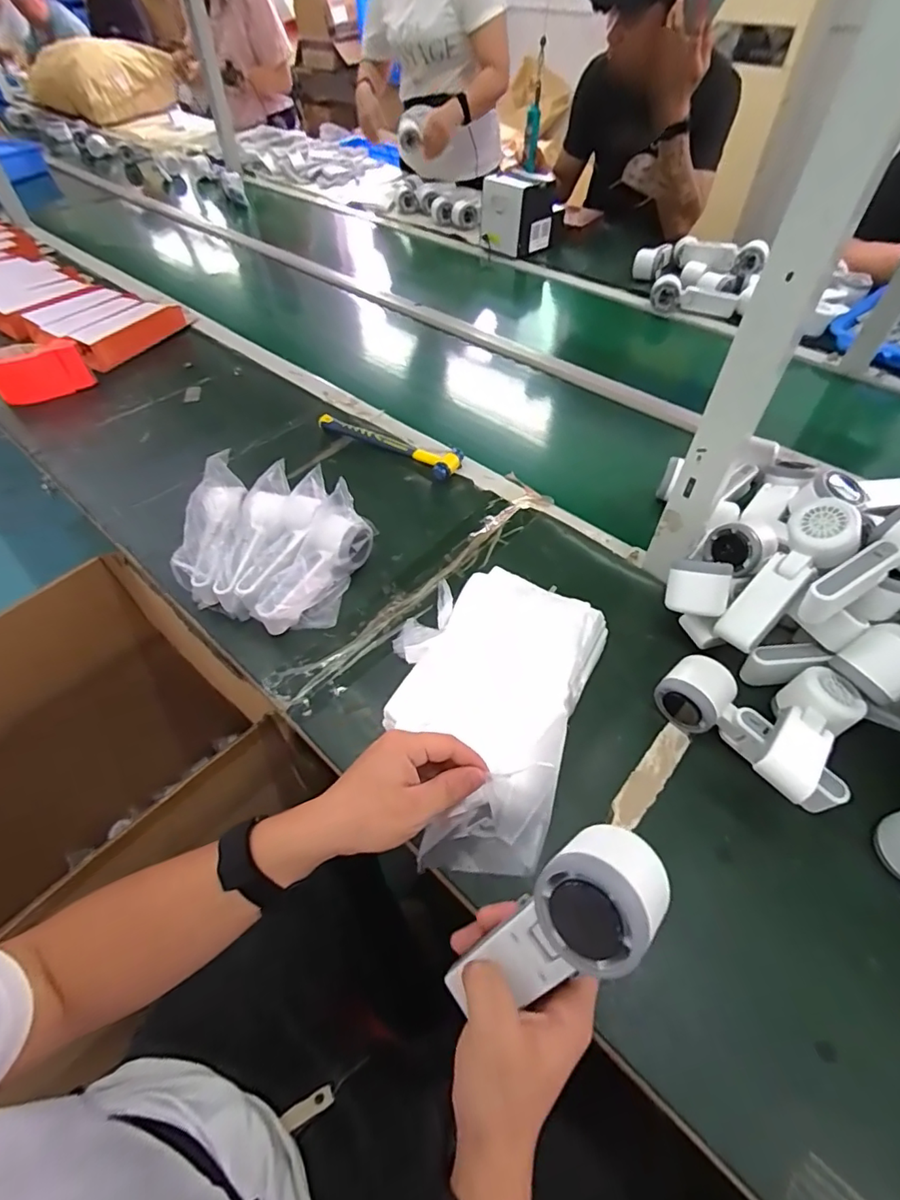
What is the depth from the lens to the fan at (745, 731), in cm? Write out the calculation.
Edges: (663, 677), (850, 799)
Actual size across the view ~ 20.9 cm
Size in pixels = sqrt((850 - 663)**2 + (799 - 677)**2) = 223 px
Focal length ~ 520 px
Distance = focal length * actual size / size in pixels = 520 * 20.9 / 223 = 48.7 cm
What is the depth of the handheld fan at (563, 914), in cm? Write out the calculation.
Edges: (632, 832), (466, 1015)
Actual size across the view ~ 14.3 cm
Size in pixels = sqrt((632 - 466)**2 + (1015 - 832)**2) = 247 px
Distance = focal length * actual size / size in pixels = 520 * 14.3 / 247 = 30.1 cm
